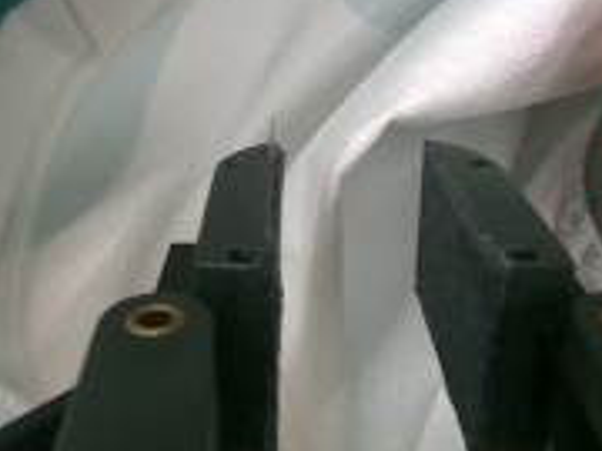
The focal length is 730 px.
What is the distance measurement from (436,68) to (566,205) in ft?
0.19

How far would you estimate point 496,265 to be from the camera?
7.9cm

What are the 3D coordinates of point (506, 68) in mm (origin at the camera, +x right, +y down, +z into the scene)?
(37, -29, 131)

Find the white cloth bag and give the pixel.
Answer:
(239, 15)

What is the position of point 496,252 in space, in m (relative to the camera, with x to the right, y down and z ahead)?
(0.021, 0.003, 0.080)

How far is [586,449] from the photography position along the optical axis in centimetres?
7.1

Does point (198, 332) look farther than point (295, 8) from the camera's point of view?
No

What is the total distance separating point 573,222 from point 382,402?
5.7cm

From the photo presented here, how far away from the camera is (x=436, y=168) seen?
0.10 meters

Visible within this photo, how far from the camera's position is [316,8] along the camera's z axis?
17.9 cm

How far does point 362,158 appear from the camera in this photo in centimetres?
11.8

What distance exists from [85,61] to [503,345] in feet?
0.24

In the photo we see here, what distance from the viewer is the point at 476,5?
0.14 m

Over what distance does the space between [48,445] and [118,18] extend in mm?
65

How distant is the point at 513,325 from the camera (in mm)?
78

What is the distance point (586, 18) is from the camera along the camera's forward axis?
138mm

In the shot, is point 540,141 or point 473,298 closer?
point 473,298

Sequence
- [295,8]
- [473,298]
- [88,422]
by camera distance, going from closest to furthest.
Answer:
[88,422] < [473,298] < [295,8]
